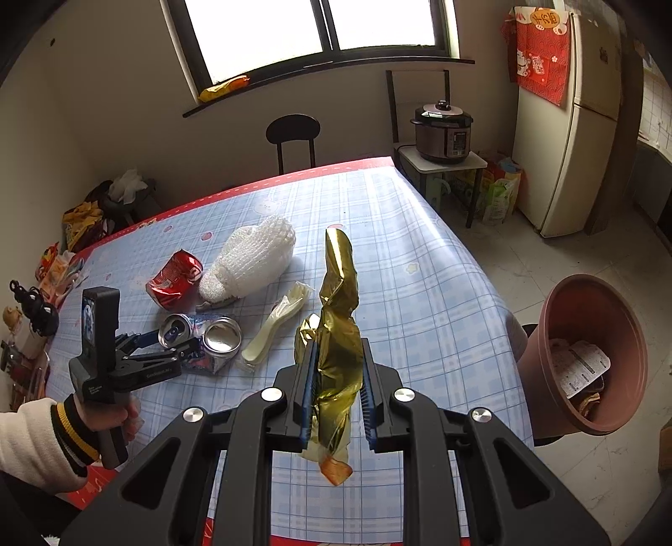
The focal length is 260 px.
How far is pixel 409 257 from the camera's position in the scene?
1.065 ft

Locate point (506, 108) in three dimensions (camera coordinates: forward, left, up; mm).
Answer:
(1082, -1083, 1080)

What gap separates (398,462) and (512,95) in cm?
187.4

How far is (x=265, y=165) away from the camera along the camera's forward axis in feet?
4.252

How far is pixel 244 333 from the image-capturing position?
312 millimetres

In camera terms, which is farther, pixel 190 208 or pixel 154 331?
pixel 190 208

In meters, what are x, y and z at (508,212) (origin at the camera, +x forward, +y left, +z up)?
(1.303, -1.081, 0.419)

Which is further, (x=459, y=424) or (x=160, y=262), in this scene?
(x=160, y=262)

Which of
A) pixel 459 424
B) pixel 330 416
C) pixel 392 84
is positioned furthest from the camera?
pixel 392 84

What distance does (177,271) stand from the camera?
0.371 m

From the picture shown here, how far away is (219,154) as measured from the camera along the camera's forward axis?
118.2cm

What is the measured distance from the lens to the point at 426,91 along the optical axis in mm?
1061

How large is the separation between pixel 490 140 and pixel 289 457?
185.4 centimetres

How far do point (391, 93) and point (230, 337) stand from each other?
136.2cm

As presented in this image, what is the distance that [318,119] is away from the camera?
115.1 cm

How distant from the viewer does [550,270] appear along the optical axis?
1.051m

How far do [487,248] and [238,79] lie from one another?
1.561 metres

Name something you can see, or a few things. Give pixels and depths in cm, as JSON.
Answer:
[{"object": "cooker", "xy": [443, 130], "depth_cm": 90.2}, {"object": "gold foil wrapper", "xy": [338, 328], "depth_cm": 11.0}, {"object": "black chair", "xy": [293, 126], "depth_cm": 88.2}, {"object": "brown pot", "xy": [542, 378], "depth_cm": 23.0}]
